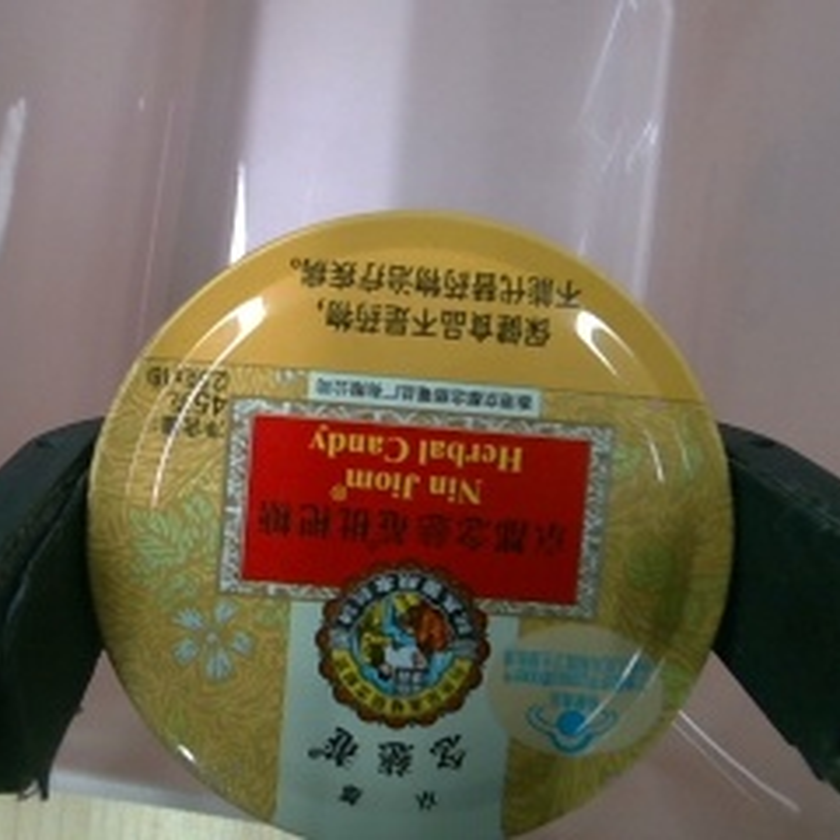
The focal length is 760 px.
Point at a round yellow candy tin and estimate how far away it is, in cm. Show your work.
Pixel: (411, 533)
Edges: (92, 526), (729, 526)
Span in pixels = 729 - 92 = 637 px
Physical span: about 6.4 cm
Distance = focal length * physical span / span in pixels = 760 * 6.4 / 637 = 7.6 cm
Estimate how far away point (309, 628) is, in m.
0.076
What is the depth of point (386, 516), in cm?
7.5
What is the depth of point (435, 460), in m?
0.075
